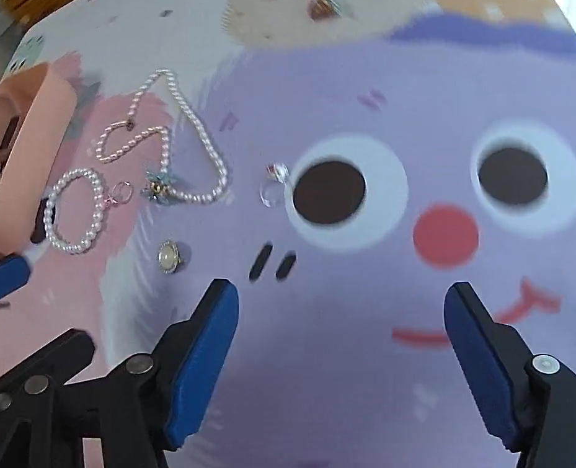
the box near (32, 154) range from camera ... 27.5 centimetres.
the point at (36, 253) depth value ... 27.5 centimetres.
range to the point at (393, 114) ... 21.1 centimetres.
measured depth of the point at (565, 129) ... 17.4 centimetres.
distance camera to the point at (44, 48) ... 39.7 centimetres.
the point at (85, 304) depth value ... 24.1 centimetres.
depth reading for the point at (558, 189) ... 16.7 centimetres.
